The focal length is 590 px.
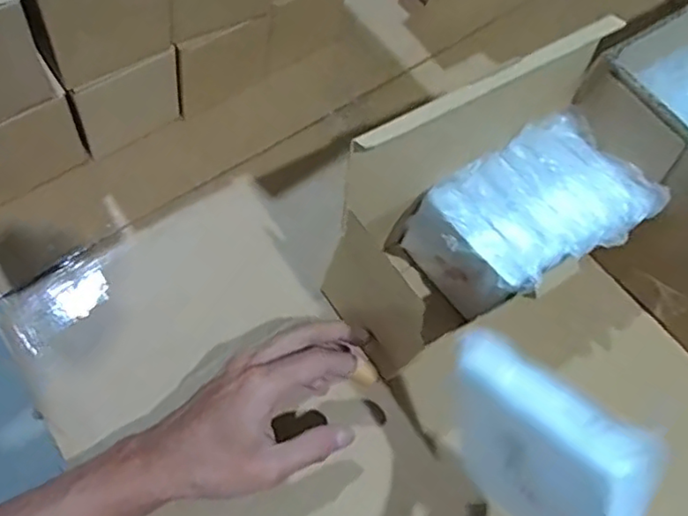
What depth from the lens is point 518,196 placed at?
0.45 metres

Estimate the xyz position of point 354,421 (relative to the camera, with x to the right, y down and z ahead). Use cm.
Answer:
(0.2, 12.0, 46.1)

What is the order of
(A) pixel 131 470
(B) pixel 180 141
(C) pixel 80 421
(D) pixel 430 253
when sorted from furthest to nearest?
(B) pixel 180 141 → (D) pixel 430 253 → (C) pixel 80 421 → (A) pixel 131 470

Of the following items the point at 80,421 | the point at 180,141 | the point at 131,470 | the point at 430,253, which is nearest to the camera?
the point at 131,470

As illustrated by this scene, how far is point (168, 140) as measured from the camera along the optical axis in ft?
1.75

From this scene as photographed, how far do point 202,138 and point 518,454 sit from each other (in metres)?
0.39

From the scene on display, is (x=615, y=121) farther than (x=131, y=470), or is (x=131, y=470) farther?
(x=615, y=121)

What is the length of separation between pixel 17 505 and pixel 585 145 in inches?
18.52

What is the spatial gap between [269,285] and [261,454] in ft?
0.49

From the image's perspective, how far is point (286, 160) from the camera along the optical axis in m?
0.54

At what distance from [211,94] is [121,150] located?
10.1cm

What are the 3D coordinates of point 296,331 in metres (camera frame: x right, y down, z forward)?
(-0.038, 0.050, 0.422)

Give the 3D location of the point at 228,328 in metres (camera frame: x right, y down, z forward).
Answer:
(-0.095, 0.055, 0.463)

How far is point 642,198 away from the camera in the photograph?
451 millimetres

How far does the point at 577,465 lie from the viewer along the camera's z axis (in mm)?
278

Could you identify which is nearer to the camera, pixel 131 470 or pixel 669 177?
pixel 131 470

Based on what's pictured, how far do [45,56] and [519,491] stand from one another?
1.285ft

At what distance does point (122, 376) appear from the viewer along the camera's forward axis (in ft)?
1.44

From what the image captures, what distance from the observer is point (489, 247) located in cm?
42.6

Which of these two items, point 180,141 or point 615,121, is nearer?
point 615,121

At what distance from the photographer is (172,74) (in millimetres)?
474

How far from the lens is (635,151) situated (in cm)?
45.3

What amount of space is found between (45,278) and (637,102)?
1.505 ft
